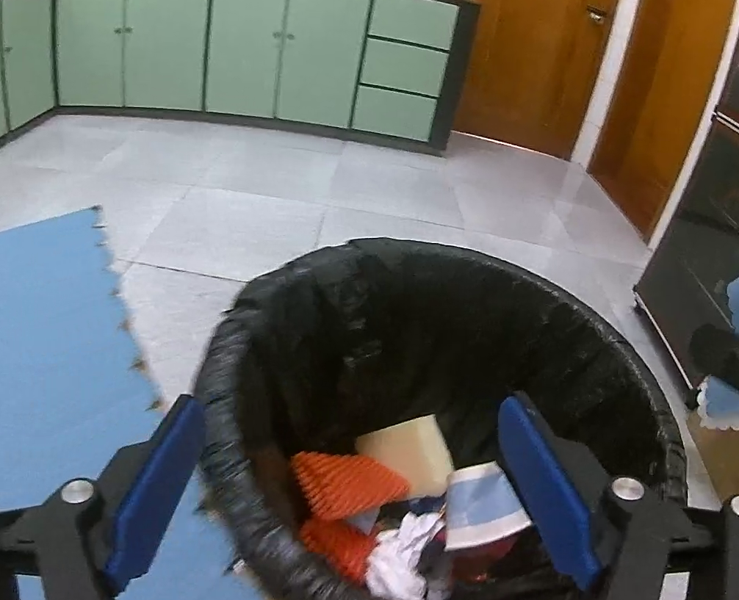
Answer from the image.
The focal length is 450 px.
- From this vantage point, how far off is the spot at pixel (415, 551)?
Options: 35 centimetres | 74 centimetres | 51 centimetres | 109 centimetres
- 35 centimetres
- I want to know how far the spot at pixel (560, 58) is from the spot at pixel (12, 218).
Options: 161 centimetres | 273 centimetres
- 273 centimetres
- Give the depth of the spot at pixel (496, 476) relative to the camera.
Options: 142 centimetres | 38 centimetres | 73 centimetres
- 38 centimetres
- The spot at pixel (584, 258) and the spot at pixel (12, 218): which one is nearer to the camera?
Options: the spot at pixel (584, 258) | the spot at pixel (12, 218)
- the spot at pixel (12, 218)
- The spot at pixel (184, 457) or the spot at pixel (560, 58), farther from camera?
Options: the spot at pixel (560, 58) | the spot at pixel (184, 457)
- the spot at pixel (560, 58)
